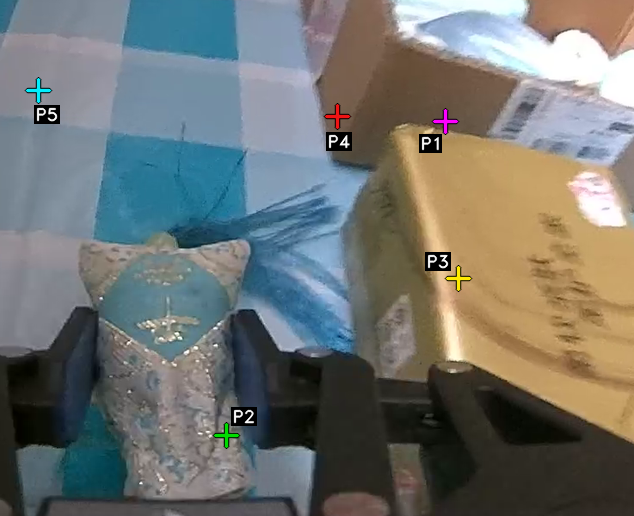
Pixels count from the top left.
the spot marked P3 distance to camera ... 17 cm
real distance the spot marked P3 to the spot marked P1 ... 10 cm
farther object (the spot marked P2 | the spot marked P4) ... the spot marked P4
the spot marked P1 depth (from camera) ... 25 cm
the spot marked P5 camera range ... 24 cm
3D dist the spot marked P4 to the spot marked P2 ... 17 cm
